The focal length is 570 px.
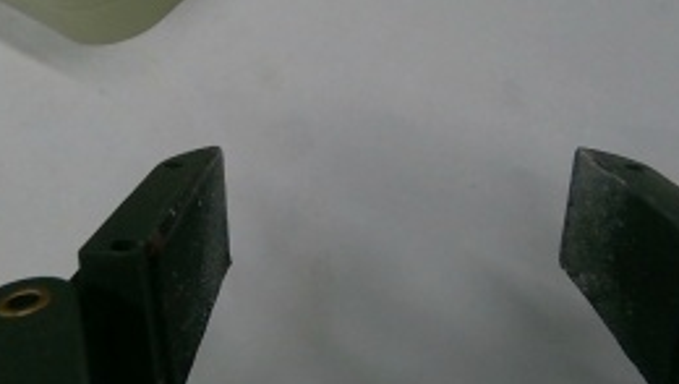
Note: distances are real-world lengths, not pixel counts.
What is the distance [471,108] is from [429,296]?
0.051 metres

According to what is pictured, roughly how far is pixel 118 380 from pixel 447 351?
64 millimetres

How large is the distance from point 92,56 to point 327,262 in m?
0.102

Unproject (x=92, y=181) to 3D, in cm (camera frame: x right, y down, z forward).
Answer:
(-6.3, -0.3, 14.7)

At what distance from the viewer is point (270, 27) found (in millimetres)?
167

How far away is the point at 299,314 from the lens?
0.122m

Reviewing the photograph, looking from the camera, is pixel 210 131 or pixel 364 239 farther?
pixel 210 131

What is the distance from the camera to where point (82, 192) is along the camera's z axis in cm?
14.6

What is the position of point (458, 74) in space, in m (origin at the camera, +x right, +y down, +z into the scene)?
(0.032, -0.031, 0.149)

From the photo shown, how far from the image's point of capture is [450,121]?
141 mm

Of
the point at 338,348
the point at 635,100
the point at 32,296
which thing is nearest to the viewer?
the point at 32,296

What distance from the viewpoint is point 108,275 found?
0.069m

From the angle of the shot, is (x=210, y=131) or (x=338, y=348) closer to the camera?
(x=338, y=348)

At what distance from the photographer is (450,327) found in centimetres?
11.6

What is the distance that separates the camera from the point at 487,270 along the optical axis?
12.1 centimetres

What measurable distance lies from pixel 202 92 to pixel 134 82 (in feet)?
0.072

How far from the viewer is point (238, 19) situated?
0.560 feet

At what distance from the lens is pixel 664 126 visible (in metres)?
0.133

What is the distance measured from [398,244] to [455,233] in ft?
0.042

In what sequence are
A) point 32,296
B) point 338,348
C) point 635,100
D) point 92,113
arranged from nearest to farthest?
point 32,296 → point 338,348 → point 635,100 → point 92,113

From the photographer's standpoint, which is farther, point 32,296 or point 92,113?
point 92,113

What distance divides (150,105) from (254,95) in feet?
0.097

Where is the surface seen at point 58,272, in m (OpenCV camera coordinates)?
(-0.065, 0.019, 0.134)
